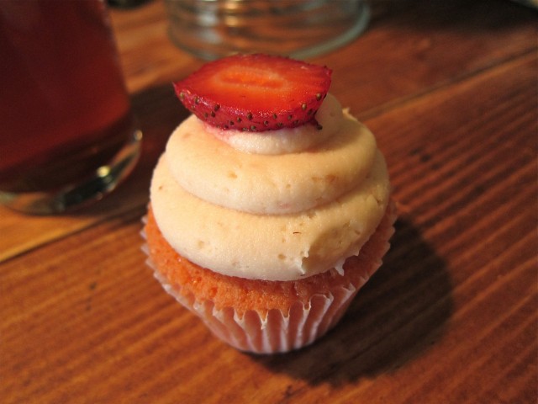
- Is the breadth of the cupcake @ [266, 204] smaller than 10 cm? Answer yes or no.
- Yes
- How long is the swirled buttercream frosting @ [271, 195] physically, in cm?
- Approximately 5.9 cm
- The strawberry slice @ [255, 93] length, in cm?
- Approximately 3.8 cm
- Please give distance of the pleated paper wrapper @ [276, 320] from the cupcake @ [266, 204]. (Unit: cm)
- Approximately 3.3 cm
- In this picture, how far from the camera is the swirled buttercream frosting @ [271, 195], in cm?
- Approximately 17.9 cm
